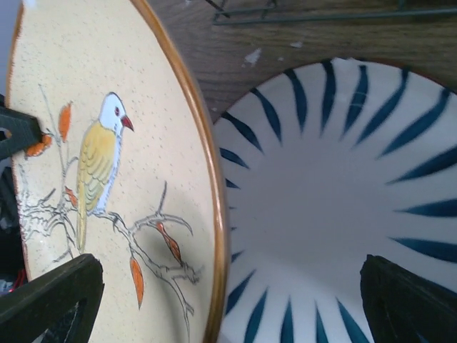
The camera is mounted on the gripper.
Advance the TCP 5 centimeters along its approach direction: would it remain short of the plate at pixel [338, 150]? Return a boolean.
Answer:
True
What is the lateral distance, with direction, from the gripper tips to the plate at pixel [338, 150]? No need to be exact.
Answer:
Right: 7 centimeters
